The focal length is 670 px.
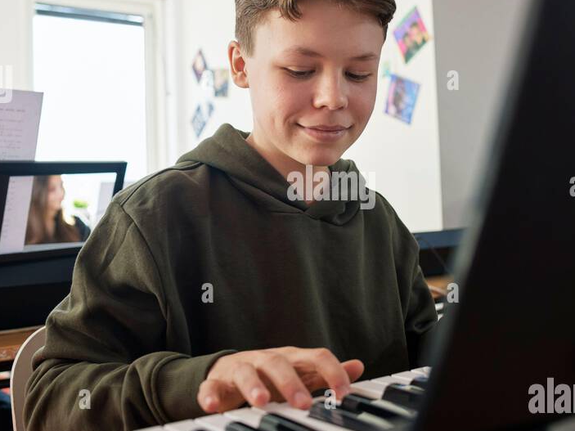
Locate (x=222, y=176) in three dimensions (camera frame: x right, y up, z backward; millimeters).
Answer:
(-93, 56, -979)

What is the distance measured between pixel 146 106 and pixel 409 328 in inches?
160

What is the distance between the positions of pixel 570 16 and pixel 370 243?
0.90m

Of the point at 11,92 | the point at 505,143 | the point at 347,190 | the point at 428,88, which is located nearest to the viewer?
the point at 505,143

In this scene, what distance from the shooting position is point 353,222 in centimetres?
108

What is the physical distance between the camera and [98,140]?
4.69 metres

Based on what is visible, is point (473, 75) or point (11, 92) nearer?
point (11, 92)

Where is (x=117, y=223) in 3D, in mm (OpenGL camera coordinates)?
(-209, -10, -842)

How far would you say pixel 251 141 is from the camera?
1.08m

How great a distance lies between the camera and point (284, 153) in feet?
3.36

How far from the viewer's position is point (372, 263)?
110 centimetres

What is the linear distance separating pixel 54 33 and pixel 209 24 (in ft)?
3.43

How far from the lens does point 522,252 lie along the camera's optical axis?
9.6 inches

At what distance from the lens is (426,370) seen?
63 centimetres

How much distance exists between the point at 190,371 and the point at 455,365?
1.26 ft

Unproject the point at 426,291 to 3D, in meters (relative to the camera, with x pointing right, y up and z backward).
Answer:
(0.24, -0.13, -1.15)

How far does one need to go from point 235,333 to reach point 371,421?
0.47 metres

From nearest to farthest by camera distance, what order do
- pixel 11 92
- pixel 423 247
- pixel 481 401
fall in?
pixel 481 401 < pixel 11 92 < pixel 423 247

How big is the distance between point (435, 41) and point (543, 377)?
270 cm

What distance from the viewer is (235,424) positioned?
463 mm

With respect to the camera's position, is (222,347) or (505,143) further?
(222,347)

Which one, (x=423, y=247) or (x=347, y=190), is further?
(x=423, y=247)

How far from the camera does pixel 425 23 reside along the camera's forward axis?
2.83 meters
